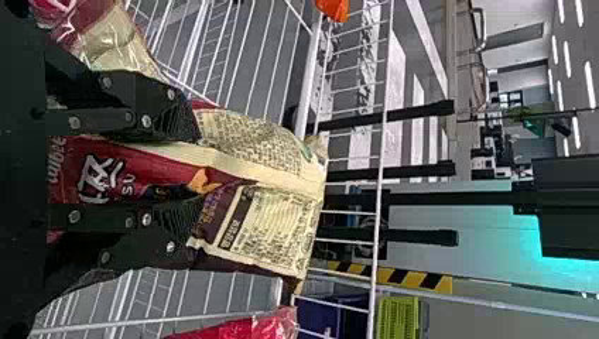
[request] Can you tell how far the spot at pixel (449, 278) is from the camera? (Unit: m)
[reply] about 1.675 meters
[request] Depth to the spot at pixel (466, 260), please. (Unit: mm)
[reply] about 1669 millimeters
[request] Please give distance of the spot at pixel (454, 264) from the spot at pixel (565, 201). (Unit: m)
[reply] about 0.908 meters
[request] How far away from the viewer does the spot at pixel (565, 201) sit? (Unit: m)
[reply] about 0.902 meters
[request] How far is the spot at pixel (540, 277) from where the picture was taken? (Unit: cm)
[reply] about 147.0 centimeters
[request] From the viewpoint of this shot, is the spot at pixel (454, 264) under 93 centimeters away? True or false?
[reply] false
